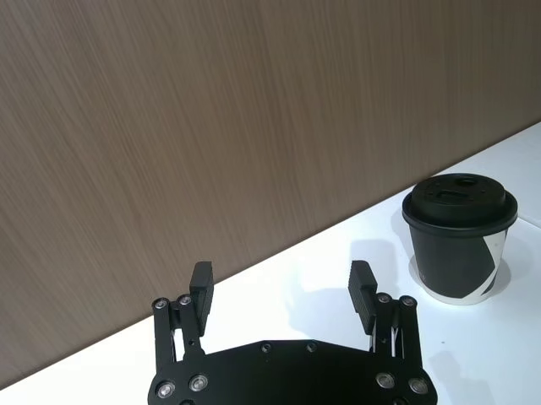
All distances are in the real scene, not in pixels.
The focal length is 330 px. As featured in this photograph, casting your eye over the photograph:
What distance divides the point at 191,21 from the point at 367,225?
1.085 feet

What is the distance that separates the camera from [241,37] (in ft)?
1.158

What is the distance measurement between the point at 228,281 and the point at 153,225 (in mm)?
123

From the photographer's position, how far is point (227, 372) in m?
0.115

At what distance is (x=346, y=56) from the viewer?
41.6 cm

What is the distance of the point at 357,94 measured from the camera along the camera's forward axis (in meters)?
0.441

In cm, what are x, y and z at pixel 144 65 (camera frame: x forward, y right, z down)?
(32.2, -12.2, -13.6)

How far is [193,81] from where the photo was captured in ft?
1.136

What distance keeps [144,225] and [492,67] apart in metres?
0.583

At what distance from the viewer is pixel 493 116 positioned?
0.576 meters

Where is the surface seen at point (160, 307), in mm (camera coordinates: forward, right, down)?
(153, -50, 48)

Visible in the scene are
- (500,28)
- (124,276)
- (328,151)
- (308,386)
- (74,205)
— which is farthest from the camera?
(500,28)

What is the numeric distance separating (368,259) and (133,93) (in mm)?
318

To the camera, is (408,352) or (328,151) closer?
(408,352)

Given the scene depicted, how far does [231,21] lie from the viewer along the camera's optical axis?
343 millimetres

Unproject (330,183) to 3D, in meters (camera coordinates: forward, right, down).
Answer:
(0.468, 0.085, -0.029)

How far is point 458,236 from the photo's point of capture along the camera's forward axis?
0.263 meters

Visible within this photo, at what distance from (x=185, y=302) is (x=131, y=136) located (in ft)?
0.780

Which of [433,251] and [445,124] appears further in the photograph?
[445,124]

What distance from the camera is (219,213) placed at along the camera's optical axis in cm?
40.9

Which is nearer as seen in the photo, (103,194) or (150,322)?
(103,194)

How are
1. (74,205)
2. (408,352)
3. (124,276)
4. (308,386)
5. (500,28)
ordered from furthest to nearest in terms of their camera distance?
(500,28) > (124,276) > (74,205) > (408,352) > (308,386)

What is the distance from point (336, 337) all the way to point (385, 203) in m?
0.254
